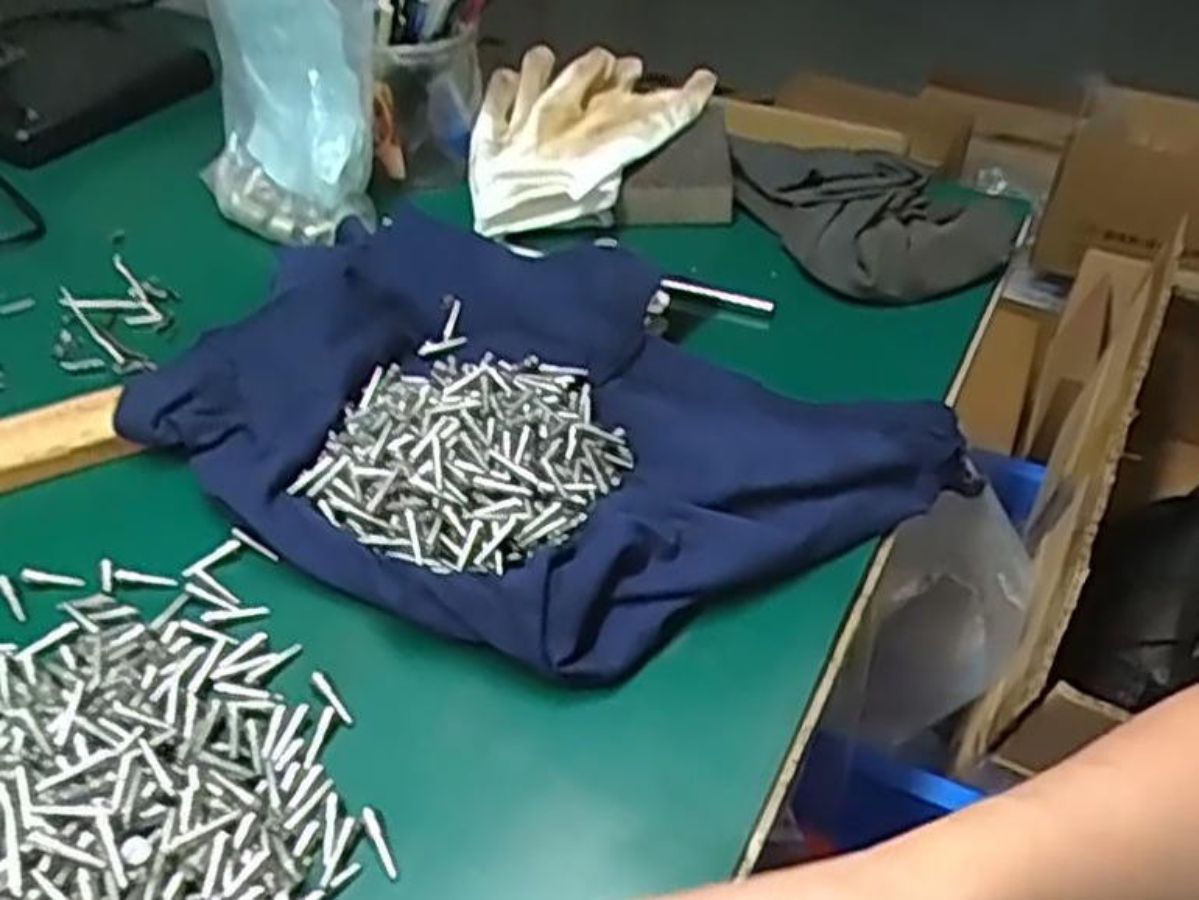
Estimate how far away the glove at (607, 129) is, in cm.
64.8
